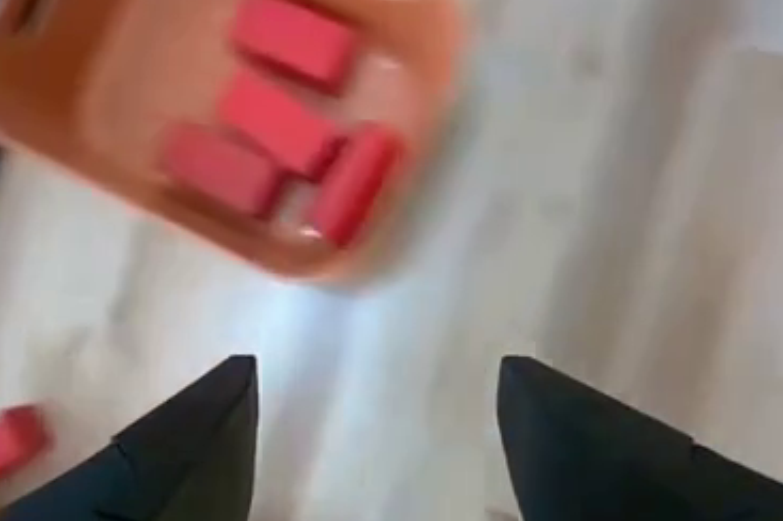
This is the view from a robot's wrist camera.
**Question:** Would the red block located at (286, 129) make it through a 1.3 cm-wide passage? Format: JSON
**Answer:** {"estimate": false}

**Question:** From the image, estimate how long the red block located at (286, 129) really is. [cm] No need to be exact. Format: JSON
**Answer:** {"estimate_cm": 6}

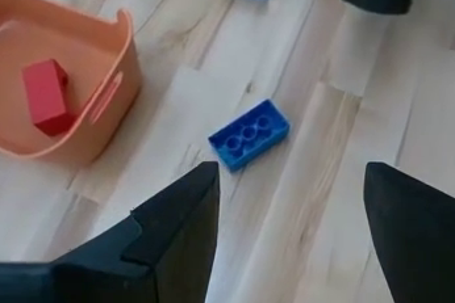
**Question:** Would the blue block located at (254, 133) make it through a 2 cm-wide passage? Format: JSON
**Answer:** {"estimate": false}

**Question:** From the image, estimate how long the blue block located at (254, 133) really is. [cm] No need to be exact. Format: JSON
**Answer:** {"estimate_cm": 7}

